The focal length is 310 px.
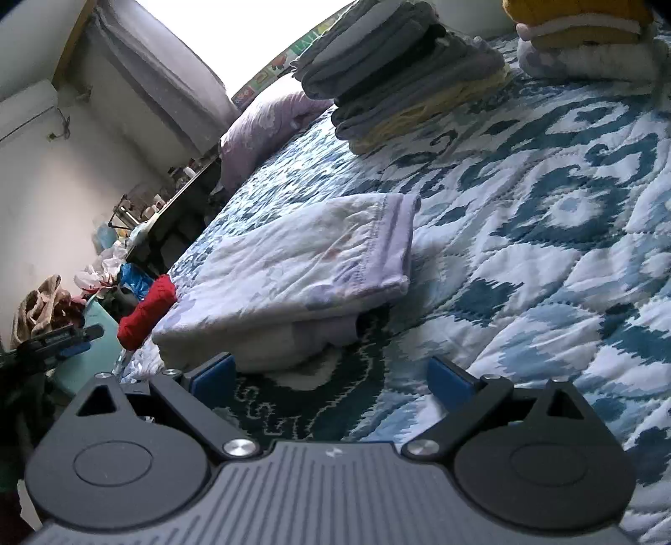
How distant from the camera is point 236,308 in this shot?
212 mm

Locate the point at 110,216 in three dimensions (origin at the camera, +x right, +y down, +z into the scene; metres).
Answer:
(-1.489, -0.447, 1.673)

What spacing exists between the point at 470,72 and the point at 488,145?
179 millimetres

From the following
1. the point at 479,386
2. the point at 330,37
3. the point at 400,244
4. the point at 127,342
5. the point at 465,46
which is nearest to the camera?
the point at 479,386

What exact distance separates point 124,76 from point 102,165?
2.179 ft

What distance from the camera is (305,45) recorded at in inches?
52.31

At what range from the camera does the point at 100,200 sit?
5.387 feet

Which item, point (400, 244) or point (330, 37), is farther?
point (330, 37)

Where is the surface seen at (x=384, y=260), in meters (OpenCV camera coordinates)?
(0.030, -0.014, 0.178)

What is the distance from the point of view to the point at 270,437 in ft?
0.618

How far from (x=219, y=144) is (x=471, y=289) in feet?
5.109

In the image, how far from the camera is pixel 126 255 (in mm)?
1408

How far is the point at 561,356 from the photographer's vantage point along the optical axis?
103 mm

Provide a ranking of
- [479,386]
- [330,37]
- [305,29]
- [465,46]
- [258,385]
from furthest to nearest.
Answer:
[305,29]
[330,37]
[465,46]
[258,385]
[479,386]

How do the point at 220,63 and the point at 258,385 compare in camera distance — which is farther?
the point at 220,63

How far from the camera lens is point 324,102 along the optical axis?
1.127 meters

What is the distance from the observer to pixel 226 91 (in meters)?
1.546

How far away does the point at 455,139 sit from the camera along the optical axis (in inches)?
11.43

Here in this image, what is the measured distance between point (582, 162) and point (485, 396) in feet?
0.608

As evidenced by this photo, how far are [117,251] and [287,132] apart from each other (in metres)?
1.129

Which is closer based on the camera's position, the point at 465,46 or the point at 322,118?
the point at 465,46

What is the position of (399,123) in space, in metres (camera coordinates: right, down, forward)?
(0.097, -0.230, 0.400)
